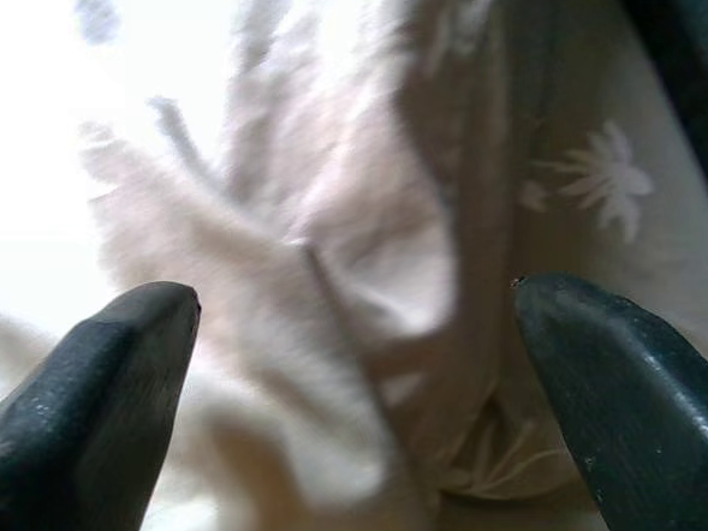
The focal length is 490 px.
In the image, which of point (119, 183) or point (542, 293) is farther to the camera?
point (119, 183)

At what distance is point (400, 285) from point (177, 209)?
0.066m

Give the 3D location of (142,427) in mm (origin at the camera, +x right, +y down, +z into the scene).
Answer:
(-31, 24, 71)

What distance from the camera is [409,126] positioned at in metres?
0.143

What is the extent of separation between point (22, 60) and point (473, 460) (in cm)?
24.5

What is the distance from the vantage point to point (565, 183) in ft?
0.879

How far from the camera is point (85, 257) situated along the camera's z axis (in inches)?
5.23

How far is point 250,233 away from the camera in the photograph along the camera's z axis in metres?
0.126

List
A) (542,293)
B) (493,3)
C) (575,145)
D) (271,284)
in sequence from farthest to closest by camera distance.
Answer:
(575,145), (493,3), (271,284), (542,293)

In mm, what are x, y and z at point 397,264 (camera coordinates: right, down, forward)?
(12, 0, 141)

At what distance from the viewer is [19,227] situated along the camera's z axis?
0.472 feet

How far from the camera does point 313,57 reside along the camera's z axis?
144 millimetres

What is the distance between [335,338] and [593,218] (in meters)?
0.199

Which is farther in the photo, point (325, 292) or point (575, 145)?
point (575, 145)

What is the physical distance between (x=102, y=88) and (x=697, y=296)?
0.286 metres

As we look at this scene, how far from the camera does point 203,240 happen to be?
4.96 inches

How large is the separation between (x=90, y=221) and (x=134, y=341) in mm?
84

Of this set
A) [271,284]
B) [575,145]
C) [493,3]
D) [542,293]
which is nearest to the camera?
[542,293]

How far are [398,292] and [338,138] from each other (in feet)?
0.155

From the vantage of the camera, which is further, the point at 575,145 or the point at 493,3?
the point at 575,145

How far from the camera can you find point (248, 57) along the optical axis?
147 millimetres

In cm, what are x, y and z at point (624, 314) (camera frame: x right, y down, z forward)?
(4.1, 0.7, 7.3)

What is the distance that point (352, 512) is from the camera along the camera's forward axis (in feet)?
0.382
